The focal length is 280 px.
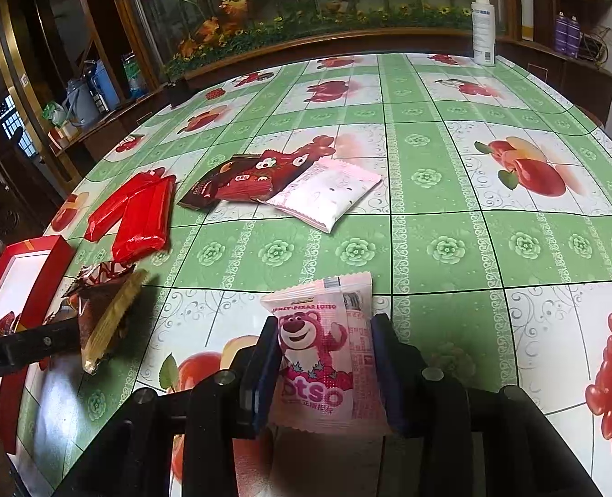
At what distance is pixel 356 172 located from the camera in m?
0.196

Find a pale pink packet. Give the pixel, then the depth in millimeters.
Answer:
(327,191), 174 millimeters

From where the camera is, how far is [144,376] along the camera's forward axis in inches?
5.24

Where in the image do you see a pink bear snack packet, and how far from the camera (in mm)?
[327, 348], 107 mm

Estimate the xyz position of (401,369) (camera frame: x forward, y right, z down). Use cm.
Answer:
(8.2, 3.1, 4.0)

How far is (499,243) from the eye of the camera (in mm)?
135

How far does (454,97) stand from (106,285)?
1.295 feet

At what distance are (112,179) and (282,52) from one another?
1001 millimetres

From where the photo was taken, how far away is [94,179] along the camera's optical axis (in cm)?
38.7

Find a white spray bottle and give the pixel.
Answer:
(482,27)

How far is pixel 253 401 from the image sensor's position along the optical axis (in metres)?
0.072

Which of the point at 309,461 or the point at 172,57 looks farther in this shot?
the point at 172,57

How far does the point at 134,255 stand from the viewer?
0.651 ft

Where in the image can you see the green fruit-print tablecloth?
[454,233]

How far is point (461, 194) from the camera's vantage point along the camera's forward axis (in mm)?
166

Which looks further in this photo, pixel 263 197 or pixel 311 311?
pixel 263 197

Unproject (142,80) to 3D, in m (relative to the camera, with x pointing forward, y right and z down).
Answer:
(1.128, -0.908, -0.908)

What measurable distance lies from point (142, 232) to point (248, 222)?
0.094 m

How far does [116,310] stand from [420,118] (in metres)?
0.301

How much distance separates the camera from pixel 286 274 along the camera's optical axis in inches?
6.23

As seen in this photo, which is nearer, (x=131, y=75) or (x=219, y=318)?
(x=219, y=318)
